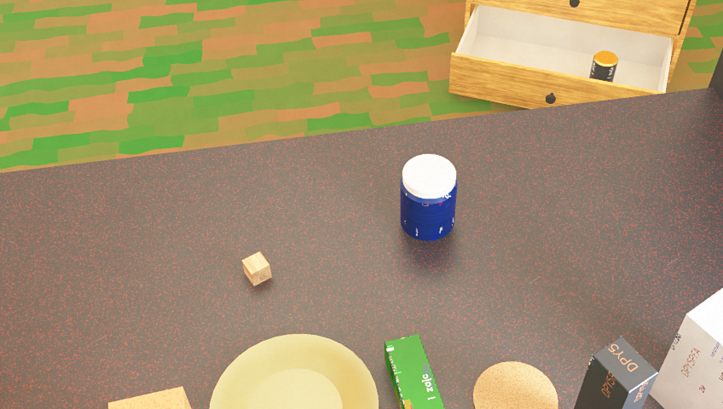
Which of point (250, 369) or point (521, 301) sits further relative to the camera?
point (521, 301)

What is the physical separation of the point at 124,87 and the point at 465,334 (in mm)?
1713

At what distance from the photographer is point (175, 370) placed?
1004 millimetres

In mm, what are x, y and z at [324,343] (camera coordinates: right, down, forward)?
(-45, 170, 1006)

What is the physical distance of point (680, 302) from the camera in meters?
1.05

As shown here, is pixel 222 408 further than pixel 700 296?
No

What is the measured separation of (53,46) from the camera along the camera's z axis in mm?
2575

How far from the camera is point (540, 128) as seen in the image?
4.137 feet

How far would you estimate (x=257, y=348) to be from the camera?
1.00 metres

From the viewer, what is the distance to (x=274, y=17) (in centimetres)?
263.7

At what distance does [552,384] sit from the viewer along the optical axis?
97.1 cm

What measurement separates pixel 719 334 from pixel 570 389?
206mm

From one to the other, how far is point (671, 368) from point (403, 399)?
0.29m

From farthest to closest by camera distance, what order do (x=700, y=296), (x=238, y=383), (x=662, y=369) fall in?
(x=700, y=296)
(x=238, y=383)
(x=662, y=369)

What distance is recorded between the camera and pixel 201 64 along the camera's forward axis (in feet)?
8.18

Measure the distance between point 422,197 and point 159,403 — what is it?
40.9 cm

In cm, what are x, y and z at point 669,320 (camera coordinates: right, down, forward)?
(38.4, 14.5, 102.8)
